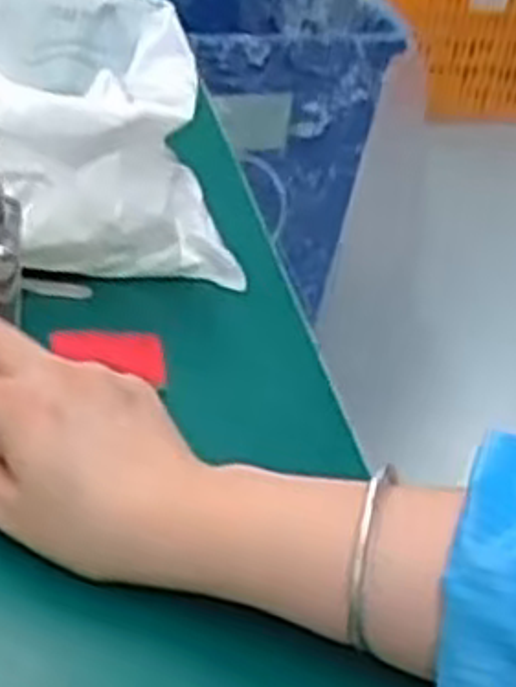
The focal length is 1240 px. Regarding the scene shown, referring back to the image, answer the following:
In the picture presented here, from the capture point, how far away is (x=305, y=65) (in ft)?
4.763

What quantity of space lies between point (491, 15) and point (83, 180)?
2.343m

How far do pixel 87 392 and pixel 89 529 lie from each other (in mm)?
55

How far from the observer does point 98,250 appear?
626mm

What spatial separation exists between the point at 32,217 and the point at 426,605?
28.3 cm

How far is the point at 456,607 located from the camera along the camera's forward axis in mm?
406

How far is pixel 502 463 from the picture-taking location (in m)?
0.437

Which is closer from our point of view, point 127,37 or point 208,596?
point 208,596

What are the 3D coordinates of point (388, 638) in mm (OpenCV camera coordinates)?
(46, 104, 438)

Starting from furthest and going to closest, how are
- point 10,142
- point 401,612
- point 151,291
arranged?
point 151,291 > point 10,142 > point 401,612

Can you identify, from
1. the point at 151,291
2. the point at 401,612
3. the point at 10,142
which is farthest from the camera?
the point at 151,291

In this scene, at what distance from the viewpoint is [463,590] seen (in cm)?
40.4

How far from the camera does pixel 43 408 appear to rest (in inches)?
17.94

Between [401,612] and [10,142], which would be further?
[10,142]

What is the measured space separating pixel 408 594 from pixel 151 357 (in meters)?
0.195

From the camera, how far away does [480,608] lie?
0.403m

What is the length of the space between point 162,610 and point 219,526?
4.1 cm

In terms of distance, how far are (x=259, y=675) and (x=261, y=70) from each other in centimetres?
107.2

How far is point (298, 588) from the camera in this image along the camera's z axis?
1.441 ft

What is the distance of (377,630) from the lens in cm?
43.7

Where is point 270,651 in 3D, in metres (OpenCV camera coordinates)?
(0.005, 0.111, 0.443)

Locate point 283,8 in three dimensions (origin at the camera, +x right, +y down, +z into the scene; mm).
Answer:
(30, -441, 1706)
